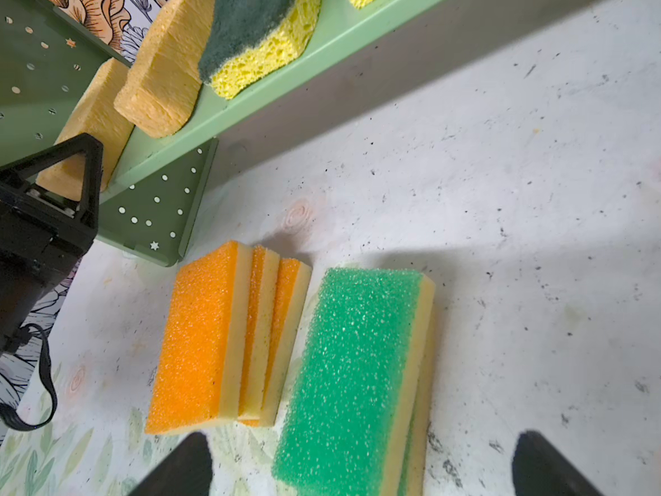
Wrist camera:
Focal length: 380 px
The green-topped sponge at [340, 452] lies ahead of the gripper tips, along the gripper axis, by 6 cm.
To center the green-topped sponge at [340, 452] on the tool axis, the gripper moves 1 cm left and 9 cm down.
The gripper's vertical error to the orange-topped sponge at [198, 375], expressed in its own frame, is 9 cm down.
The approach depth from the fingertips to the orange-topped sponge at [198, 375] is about 12 cm.
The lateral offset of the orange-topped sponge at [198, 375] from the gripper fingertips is 10 cm left.
